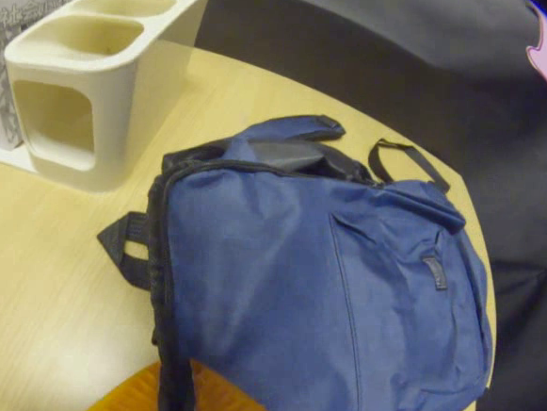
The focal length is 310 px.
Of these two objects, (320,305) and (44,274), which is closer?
(44,274)

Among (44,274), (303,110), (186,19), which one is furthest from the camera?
(303,110)

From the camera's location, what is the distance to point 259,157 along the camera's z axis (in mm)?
277

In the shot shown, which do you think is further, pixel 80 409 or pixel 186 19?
pixel 186 19

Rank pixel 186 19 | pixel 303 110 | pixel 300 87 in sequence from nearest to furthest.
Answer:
1. pixel 186 19
2. pixel 303 110
3. pixel 300 87

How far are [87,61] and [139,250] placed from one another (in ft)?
0.538

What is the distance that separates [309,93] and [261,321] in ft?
1.576

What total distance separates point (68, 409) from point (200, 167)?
240 mm

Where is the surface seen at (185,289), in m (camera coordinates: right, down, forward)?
(-0.060, 0.067, 0.198)

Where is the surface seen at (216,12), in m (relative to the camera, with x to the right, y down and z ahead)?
(-0.068, -0.408, 0.451)

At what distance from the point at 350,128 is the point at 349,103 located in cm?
10.2

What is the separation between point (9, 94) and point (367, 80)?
55.3cm

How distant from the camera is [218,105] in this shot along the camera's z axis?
0.409 m

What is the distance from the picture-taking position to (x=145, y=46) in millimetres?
160

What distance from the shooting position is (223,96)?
1.403 ft

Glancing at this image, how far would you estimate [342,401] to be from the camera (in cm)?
18.2

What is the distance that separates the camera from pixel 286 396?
17.1cm

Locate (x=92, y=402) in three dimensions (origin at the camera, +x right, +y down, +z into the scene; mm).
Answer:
(-109, 150, 133)

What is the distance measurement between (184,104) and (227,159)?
179 millimetres

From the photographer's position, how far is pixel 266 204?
261 mm

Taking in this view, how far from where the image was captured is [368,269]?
0.894 ft

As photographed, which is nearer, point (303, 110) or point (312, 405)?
point (312, 405)

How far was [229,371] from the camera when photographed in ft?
0.565
